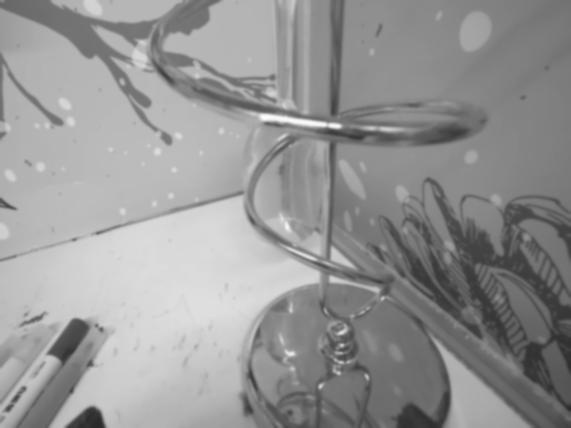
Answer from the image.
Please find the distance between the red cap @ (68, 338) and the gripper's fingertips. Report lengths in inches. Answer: 9.3 in.
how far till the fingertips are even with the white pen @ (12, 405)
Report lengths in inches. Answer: 3.3 in.
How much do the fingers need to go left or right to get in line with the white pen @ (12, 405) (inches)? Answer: Left 7.0 in.
